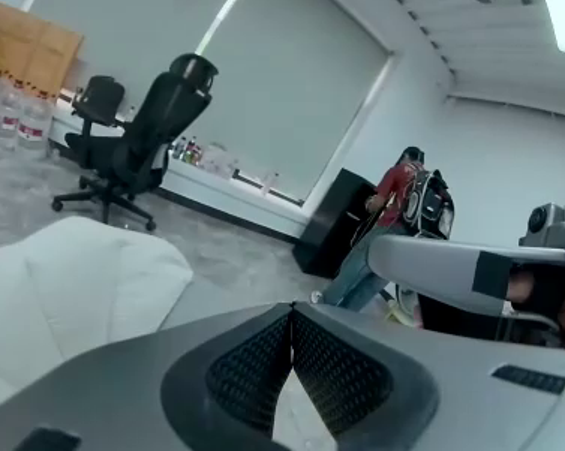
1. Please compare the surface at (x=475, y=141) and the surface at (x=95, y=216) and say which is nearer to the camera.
surface at (x=95, y=216)
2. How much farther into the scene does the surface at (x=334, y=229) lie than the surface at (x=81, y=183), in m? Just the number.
0.68
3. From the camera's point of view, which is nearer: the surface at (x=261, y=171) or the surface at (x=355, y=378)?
surface at (x=355, y=378)
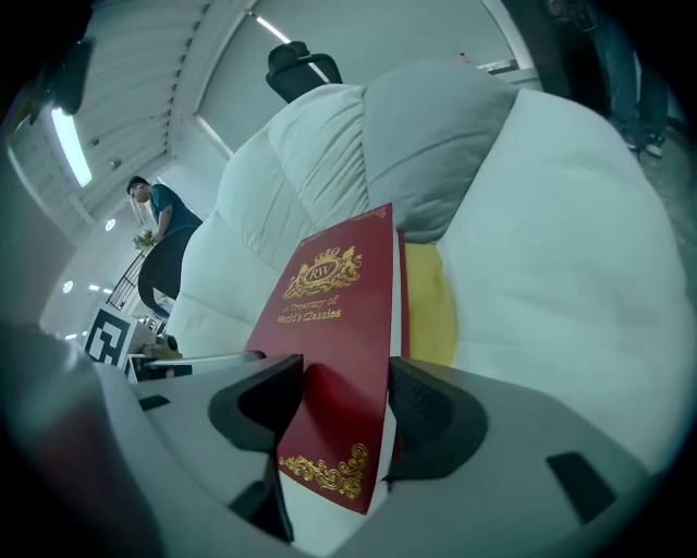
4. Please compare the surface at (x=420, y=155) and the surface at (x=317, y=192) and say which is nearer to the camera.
surface at (x=420, y=155)
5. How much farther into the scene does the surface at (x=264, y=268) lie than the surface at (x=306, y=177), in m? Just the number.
0.08
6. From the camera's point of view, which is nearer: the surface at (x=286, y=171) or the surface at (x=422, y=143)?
surface at (x=422, y=143)
